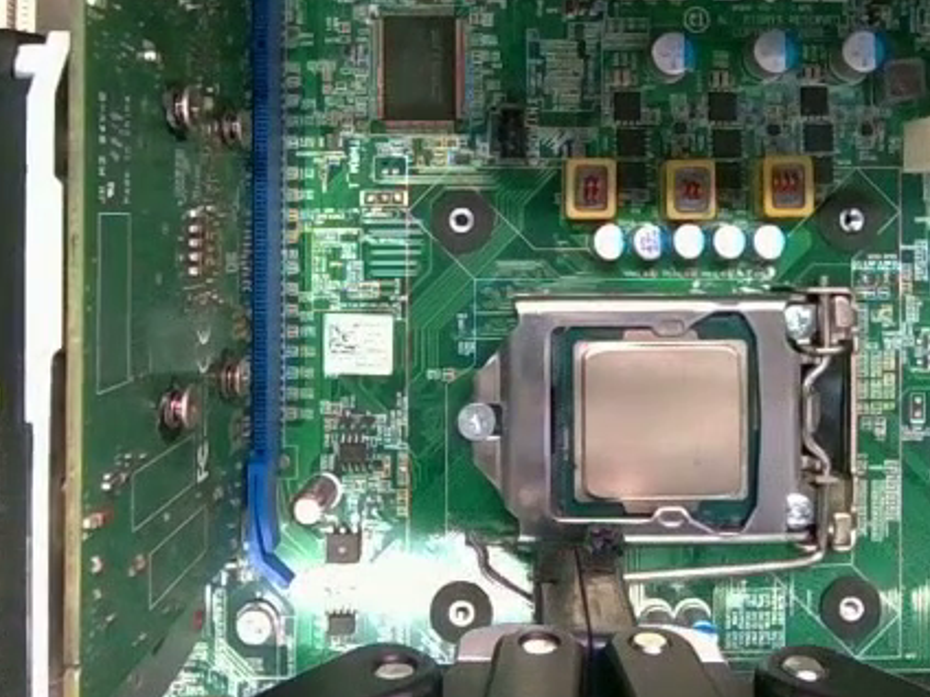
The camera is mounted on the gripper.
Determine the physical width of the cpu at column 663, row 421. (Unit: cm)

Approx. 3.1 cm

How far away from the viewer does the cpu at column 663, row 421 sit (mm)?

Approx. 161 mm

